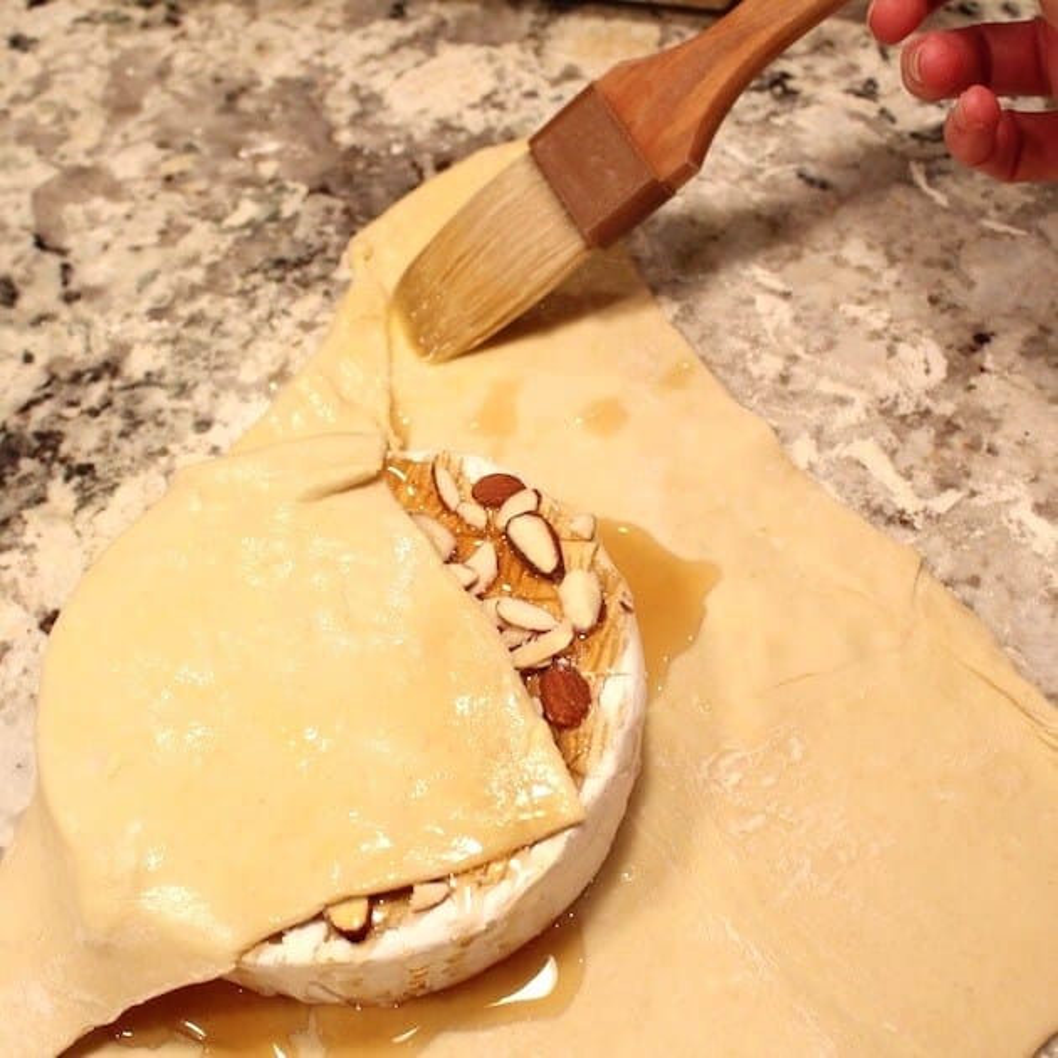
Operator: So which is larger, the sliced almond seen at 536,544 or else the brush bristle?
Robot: brush bristle
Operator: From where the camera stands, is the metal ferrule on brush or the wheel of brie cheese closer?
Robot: wheel of brie cheese
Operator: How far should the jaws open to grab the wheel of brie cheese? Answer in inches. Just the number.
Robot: 4.3
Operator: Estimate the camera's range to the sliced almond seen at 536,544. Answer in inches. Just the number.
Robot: 16.3
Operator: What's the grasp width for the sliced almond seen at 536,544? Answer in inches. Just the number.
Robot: 0.4
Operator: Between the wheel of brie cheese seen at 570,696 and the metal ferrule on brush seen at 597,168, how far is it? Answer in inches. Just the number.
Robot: 5.9
